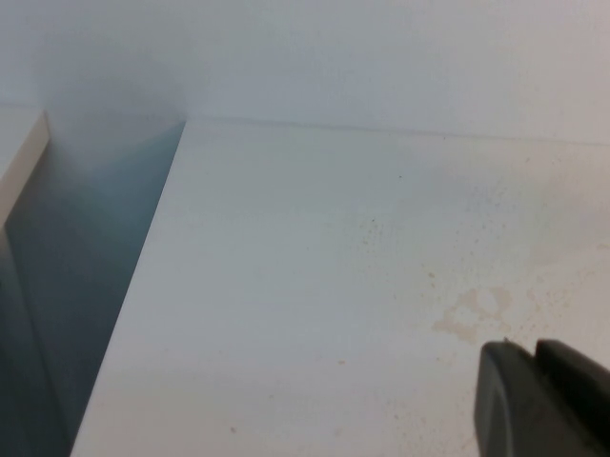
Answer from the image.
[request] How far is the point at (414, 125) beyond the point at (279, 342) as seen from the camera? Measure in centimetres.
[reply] 22.8 cm
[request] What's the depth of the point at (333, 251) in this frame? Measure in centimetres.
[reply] 44.4 cm
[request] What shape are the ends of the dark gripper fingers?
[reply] Rounded
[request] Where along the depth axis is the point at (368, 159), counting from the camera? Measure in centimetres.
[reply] 56.0 cm
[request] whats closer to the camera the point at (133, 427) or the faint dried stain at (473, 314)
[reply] the point at (133, 427)
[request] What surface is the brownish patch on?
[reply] On the pale tabletop
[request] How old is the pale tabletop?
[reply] The photo doesn't show how old the tabletop is, so I can't tell.
